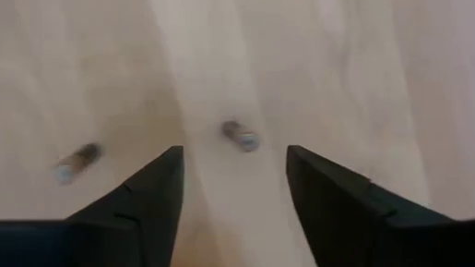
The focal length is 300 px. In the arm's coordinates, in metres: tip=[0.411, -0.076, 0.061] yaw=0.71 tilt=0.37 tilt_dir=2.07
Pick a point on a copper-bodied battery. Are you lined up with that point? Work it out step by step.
Copper-bodied battery: pixel (74, 163)
Going straight down, the gripper lands at: (220, 138)
Gap right in the image ≈ -0.076 m
Gap up in the image ≈ -0.011 m
Image right, in the arm's axes = (cos(yaw), sin(yaw)) = (cos(0.71), sin(0.71)) = (0.758, 0.652)
Image up, in the arm's axes = (-sin(yaw), cos(yaw)) = (-0.652, 0.758)
Move = gap right × image right + gap up × image up = -0.076 × (0.758, 0.652) + (-0.011) × (-0.652, 0.758) = (-0.050, -0.058) m
Goal = tip + move = (0.411, -0.076) + (-0.050, -0.058) = (0.361, -0.134) m
Length of the move = √((-0.050)² + (-0.058)²) = 0.077 m
Lined up (within 0.02 m)? 0.077 ≥ 0.02, so no
